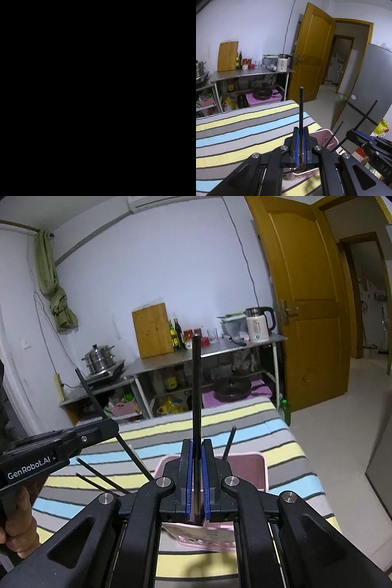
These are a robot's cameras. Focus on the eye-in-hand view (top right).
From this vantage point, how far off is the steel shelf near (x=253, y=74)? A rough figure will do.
It's about 102 cm away.
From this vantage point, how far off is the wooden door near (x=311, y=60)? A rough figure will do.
It's about 155 cm away.
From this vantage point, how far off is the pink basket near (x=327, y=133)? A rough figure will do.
It's about 26 cm away.
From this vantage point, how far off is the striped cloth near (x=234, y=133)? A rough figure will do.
It's about 33 cm away.
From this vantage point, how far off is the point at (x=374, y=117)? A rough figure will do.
It's about 69 cm away.
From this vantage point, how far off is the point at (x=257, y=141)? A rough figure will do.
It's about 33 cm away.
